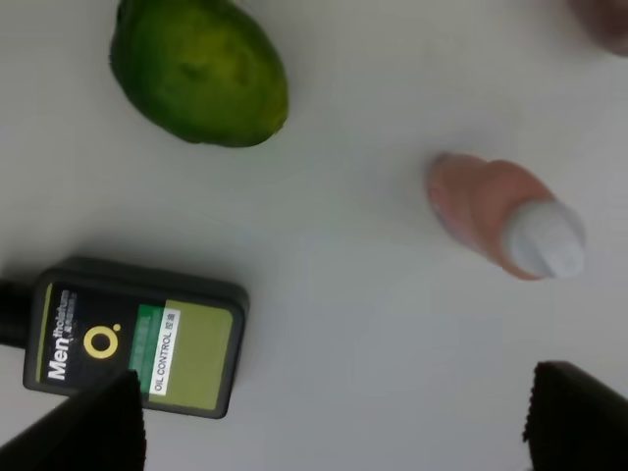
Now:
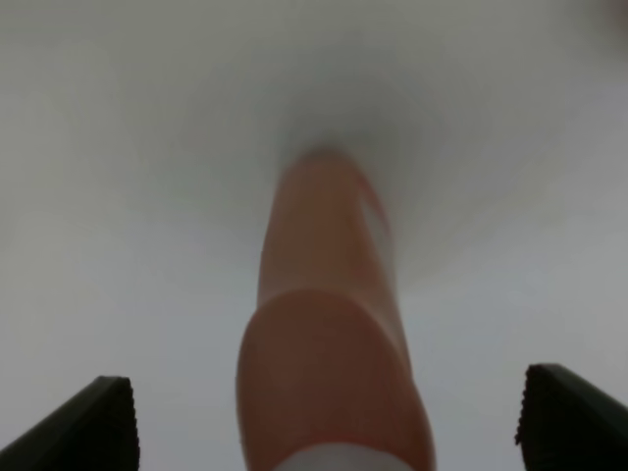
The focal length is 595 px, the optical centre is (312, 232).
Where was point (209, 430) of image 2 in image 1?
[422, 358]
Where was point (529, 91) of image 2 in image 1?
[529, 87]
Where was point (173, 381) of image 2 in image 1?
[391, 328]
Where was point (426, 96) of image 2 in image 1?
[479, 108]
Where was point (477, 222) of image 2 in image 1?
[532, 164]
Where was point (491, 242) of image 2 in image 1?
[544, 173]
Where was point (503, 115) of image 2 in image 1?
[522, 103]
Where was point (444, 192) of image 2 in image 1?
[508, 154]
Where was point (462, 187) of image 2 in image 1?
[516, 148]
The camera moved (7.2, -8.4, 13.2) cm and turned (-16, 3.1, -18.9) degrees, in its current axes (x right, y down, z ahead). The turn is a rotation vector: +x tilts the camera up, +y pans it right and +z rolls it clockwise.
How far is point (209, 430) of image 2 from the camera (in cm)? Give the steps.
In image 1: (422, 358)
Lens distortion: small
Without the rotation = (422, 358) rotated by (16, -3.1, 18.9) degrees = (369, 215)
Shift in y = 215 - 430 = -215 px
Pixels from centre = 215 - 232 = -17 px
Depth = (focal length · move down - pixels from centre · move ahead) / shift = (595 · (-8.4) - (-17) · 13.2) / (-215) = (-4998 - (-224.4)) / (-215) = -4773.6 / (-215) = 22.2 cm
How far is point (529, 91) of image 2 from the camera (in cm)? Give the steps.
In image 1: (529, 87)
Lens distortion: small
Without the rotation = (529, 87) rotated by (16, -3.1, 18.9) degrees = (578, -15)
Shift in y = -15 - 91 = -106 px
Pixels from centre = -15 - 232 = -247 px
Depth = (focal length · move down - pixels from centre · move ahead) / shift = (595 · (-8.4) - (-247) · 13.2) / (-106) = (-4998 - (-3260.4)) / (-106) = -1737.6 / (-106) = 16.4 cm
